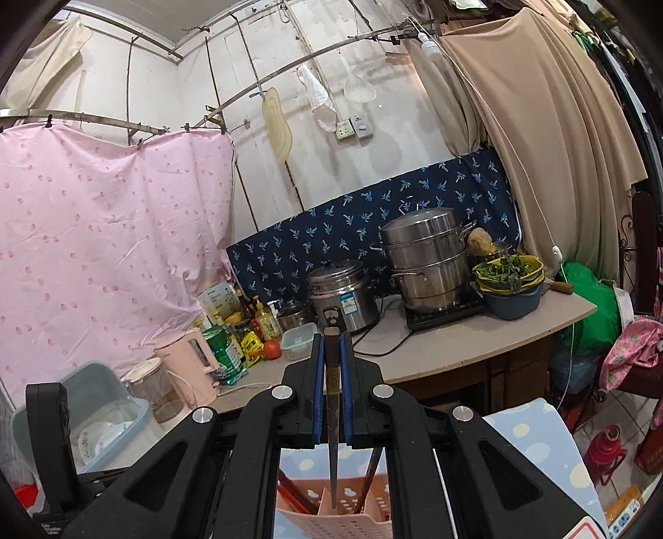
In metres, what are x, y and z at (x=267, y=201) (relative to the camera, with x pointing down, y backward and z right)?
(-0.411, -1.301, -0.354)

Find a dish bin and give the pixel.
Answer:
[89, 419]

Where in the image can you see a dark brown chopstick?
[332,419]

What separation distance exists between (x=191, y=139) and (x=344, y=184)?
2.708ft

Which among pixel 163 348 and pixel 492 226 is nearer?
pixel 163 348

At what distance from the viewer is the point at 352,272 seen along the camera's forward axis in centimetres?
95.2

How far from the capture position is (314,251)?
47.66 inches

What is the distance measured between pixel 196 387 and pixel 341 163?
3.769ft

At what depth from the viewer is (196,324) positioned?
1000mm

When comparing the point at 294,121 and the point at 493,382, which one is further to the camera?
the point at 294,121

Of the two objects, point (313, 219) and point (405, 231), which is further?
point (313, 219)

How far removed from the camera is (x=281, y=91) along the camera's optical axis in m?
1.119

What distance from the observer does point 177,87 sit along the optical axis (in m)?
1.050

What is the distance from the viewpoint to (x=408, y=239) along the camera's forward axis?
0.761 m

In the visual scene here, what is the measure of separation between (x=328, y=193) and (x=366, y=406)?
1.246 m

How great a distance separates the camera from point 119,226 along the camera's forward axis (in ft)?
2.255

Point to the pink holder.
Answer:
(333, 518)

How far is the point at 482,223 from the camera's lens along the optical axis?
0.954 metres

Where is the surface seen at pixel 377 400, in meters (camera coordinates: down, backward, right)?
(0.038, -0.074, 0.014)

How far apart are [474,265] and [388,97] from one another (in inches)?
36.41
